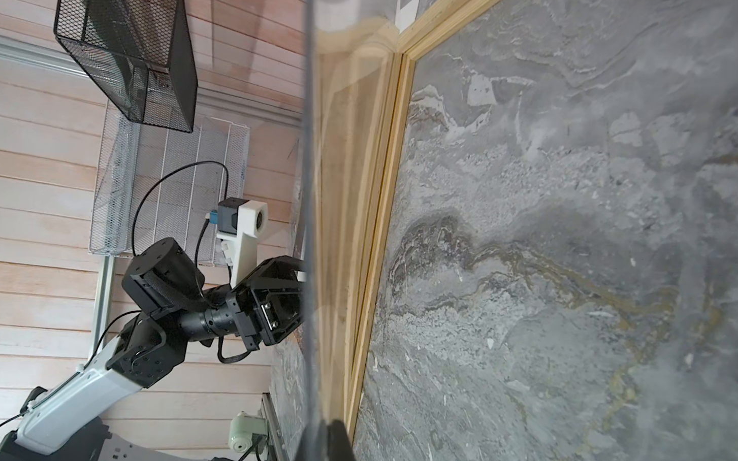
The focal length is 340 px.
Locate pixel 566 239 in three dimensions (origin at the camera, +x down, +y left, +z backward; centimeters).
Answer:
(0.5, -9.5, -18.4)

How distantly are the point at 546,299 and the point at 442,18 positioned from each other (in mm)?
234

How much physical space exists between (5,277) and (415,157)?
0.974 meters

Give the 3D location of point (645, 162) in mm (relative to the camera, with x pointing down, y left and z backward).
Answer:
(-26, -112, -159)

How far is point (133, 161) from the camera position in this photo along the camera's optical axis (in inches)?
27.47

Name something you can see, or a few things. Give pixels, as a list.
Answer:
- clear pane [312, 212]

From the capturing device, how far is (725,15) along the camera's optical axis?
14.5 cm

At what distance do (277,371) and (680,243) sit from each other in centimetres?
77.4

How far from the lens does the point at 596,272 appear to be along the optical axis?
16.9 centimetres

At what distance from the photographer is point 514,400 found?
0.640 ft

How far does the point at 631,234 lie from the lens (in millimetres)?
159

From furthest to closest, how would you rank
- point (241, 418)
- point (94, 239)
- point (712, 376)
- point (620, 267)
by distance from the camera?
point (241, 418) > point (94, 239) > point (620, 267) > point (712, 376)

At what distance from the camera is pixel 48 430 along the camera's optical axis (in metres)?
0.369

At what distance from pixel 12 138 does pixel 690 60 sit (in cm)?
109.5

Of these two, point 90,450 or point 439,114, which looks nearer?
point 439,114

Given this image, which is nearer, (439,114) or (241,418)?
(439,114)

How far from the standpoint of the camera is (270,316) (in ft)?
1.100

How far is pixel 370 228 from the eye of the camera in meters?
0.377
